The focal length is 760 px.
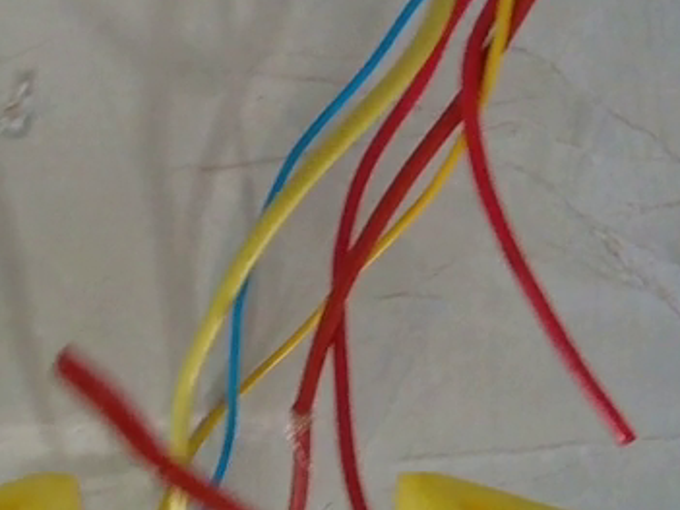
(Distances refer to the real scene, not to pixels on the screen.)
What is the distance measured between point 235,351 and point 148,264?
1.02 inches

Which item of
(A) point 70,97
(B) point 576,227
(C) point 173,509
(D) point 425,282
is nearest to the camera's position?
(A) point 70,97

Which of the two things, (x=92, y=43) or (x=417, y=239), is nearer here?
(x=92, y=43)

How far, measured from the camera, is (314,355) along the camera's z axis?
15.9 cm

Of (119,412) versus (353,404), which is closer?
(119,412)

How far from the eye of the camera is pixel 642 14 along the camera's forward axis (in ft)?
0.62

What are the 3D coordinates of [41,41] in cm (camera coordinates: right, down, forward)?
(-4.9, -3.5, 11.9)

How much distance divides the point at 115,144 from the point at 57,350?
3.8 cm

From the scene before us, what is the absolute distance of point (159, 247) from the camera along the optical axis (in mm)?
137

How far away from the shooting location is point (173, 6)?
130 mm

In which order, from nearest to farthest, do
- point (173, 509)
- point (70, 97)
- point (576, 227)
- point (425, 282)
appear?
point (70, 97) → point (173, 509) → point (425, 282) → point (576, 227)

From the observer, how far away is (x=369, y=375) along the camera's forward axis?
16.8 centimetres

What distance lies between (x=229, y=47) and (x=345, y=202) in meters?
0.04

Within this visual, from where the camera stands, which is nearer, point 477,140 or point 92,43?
point 92,43

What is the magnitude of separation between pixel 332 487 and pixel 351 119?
7.9 centimetres

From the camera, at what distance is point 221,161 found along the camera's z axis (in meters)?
0.14

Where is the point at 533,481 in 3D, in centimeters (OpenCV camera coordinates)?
(4.8, 5.6, 20.1)

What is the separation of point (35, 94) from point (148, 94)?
0.064 feet

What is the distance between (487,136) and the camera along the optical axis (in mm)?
172

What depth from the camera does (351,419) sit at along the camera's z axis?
167 mm

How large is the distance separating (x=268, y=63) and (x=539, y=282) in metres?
0.09

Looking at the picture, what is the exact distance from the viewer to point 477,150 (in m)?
0.17

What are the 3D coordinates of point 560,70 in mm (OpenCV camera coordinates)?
(49, -42, 180)
